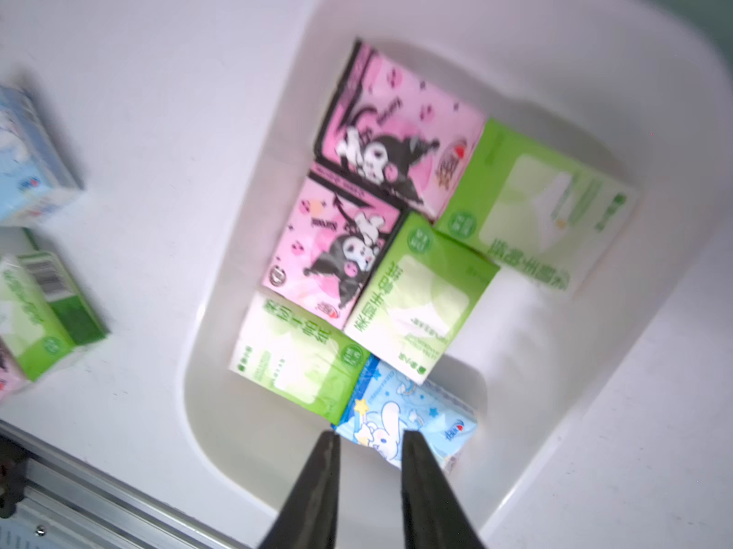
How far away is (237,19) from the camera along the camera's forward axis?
173 mm

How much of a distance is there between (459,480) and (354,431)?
0.288 ft

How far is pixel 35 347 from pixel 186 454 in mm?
125

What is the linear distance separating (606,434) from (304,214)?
21.3cm

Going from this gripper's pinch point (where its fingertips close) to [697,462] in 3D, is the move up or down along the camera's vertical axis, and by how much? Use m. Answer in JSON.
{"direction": "down", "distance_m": 0.053}

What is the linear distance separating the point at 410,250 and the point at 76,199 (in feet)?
0.77

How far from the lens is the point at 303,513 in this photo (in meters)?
0.06

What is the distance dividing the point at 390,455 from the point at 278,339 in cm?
8.7

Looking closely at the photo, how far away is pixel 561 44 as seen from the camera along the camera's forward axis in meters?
0.15

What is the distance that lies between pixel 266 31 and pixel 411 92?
0.331 ft

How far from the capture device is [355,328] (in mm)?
159

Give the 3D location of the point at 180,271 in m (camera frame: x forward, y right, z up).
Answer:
(0.209, -0.127, 0.002)

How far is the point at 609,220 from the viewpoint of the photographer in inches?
5.22

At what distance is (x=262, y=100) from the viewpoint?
0.587ft

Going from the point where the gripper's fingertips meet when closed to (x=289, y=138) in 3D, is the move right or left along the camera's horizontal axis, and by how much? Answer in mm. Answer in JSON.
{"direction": "left", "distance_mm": 45}

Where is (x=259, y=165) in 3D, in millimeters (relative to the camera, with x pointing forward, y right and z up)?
(187, -66, 62)

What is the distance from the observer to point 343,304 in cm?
16.0

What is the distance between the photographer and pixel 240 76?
0.584ft

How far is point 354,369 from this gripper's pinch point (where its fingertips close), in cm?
7.5

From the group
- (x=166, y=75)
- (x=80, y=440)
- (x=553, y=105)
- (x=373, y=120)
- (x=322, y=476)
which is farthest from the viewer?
(x=80, y=440)

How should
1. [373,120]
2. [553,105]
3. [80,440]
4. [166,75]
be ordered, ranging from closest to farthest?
[373,120]
[553,105]
[166,75]
[80,440]

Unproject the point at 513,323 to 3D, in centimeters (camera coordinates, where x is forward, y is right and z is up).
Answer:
(18.2, 8.6, -2.7)

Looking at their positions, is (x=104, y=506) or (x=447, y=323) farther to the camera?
(x=104, y=506)

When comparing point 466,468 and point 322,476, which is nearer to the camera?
point 322,476

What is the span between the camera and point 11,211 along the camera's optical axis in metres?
0.19

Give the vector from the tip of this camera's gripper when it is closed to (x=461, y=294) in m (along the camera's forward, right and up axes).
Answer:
(0.052, 0.046, 0.042)
